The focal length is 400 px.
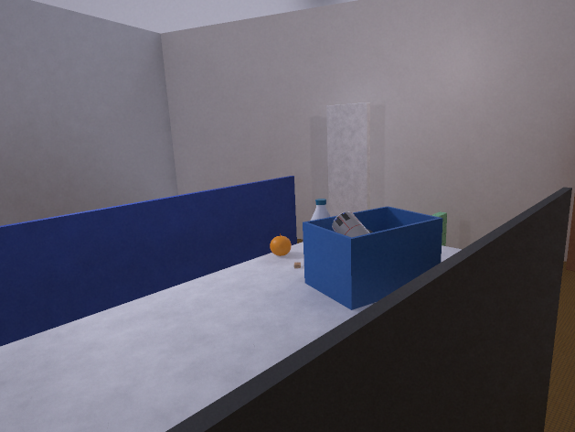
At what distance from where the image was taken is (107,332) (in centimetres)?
87.1

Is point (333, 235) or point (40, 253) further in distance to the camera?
point (40, 253)

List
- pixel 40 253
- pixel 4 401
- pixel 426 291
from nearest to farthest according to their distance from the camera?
pixel 426 291 → pixel 4 401 → pixel 40 253

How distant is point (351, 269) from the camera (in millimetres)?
892

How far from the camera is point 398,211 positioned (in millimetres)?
1142

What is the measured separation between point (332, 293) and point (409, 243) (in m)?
0.226

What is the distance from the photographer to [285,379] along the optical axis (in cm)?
32.3

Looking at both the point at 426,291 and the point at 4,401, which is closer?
the point at 426,291

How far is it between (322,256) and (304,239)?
8.3cm

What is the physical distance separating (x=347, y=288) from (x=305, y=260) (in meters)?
0.179

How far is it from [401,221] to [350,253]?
32.0 cm

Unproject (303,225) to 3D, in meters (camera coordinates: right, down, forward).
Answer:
(0.044, 0.025, 1.042)

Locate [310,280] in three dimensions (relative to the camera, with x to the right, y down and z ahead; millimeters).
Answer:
(62, 171, 1056)

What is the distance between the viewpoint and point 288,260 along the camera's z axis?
50.00 inches

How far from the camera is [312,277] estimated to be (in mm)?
1046

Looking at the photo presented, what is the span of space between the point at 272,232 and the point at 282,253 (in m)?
0.453

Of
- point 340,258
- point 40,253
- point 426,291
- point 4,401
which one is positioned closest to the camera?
point 426,291

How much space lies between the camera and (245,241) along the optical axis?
163.7cm

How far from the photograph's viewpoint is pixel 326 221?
1.074 meters

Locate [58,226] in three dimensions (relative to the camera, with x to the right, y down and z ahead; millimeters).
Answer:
(-647, 30, 1143)

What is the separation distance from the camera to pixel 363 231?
0.975m

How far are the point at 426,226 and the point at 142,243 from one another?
0.892 metres
